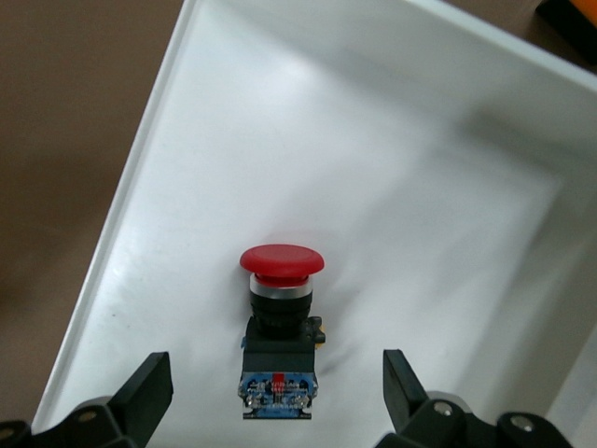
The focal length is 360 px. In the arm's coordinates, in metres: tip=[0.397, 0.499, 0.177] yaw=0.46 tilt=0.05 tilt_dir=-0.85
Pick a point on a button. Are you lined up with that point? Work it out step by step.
Button: pixel (279, 328)
Where the gripper would land: (277, 350)
Gap right in the picture ≈ 0.000 m
Gap up in the picture ≈ 0.012 m
Picture right, in the arm's axes = (cos(yaw), sin(yaw)) = (cos(0.46), sin(0.46)) = (0.896, 0.444)
Picture up, in the arm's axes = (-sin(yaw), cos(yaw)) = (-0.444, 0.896)
Move = gap right · picture right + gap up · picture up = 0.000 · (0.896, 0.444) + 0.012 · (-0.444, 0.896) = (-0.005, 0.011) m
New position = tip + move = (0.397, 0.499) + (-0.005, 0.011) = (0.392, 0.510) m
Distance to move = √((-0.005)² + 0.011²) = 0.012 m
Lined up (within 0.02 m)? 0.012 < 0.02, so yes
